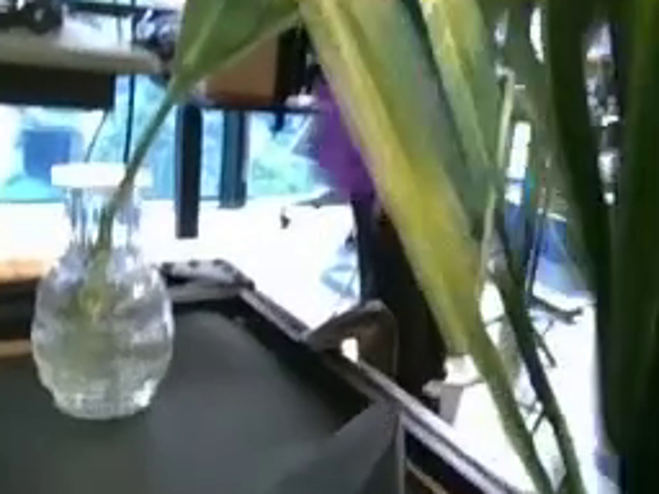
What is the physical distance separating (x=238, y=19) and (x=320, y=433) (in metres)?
0.236

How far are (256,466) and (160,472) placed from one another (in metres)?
0.048

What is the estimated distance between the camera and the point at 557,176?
0.305ft

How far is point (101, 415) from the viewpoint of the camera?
509 mm

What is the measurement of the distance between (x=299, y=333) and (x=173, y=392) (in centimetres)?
9.8

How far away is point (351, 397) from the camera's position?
0.535 meters

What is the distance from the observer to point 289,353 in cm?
59.8

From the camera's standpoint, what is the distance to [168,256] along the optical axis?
2.397 ft

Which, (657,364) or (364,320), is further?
(364,320)

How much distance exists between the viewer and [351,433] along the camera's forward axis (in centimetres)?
9.3

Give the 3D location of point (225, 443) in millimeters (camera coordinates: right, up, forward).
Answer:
(-56, -112, 490)

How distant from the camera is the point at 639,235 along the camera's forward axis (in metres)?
0.087

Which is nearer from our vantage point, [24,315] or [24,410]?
[24,410]

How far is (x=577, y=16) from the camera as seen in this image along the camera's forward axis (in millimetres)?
88

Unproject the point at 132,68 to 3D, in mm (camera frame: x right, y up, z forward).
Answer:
(-203, 191, 987)

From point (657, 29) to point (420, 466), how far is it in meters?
0.414

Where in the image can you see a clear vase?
[101,328]

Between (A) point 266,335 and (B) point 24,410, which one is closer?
(B) point 24,410
